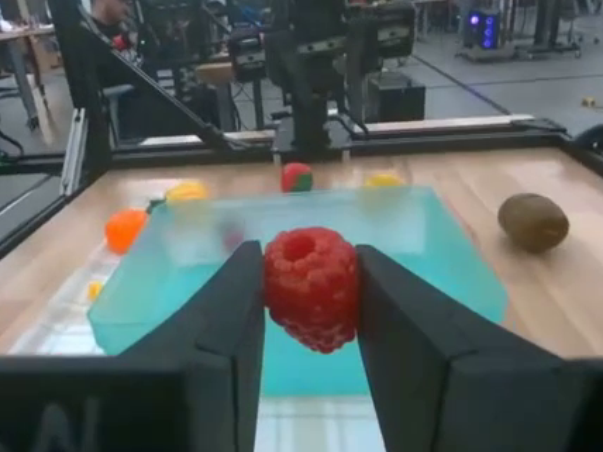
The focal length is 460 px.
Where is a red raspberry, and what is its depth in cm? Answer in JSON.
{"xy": [310, 256], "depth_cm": 9.6}
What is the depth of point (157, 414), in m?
0.04
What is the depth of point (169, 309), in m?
0.40
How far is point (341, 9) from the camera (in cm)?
44.0
